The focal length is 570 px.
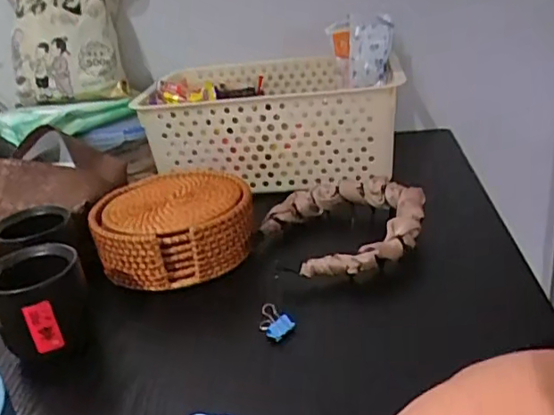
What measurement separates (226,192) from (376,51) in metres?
0.270

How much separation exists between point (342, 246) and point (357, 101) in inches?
5.87

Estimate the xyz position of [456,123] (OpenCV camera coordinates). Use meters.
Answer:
(0.250, -0.117, 0.790)

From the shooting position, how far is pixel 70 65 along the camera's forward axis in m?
0.714

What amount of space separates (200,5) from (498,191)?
1.880 feet

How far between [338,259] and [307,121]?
19.4cm

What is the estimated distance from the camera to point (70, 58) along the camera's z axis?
711mm

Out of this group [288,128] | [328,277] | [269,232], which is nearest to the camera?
[328,277]

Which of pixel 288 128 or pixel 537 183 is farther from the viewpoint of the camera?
pixel 537 183

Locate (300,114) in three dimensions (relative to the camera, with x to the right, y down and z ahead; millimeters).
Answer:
(25, -99, 600)

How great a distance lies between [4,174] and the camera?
549 millimetres

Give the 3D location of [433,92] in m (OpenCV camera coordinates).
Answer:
(0.192, -0.142, 0.696)

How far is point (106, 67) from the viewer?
729 mm

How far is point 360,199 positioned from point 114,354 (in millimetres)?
277

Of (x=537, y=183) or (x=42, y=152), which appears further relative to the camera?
(x=537, y=183)

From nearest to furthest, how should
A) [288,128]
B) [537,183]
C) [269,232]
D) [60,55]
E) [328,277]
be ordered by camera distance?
[328,277] → [269,232] → [288,128] → [60,55] → [537,183]

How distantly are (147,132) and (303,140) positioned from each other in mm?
177

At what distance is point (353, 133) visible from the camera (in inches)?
23.71

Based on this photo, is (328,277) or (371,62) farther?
(371,62)

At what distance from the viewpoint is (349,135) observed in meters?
0.605

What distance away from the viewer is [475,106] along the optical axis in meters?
0.778

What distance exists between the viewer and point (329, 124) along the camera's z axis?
602 mm

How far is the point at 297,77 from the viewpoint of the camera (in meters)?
0.790
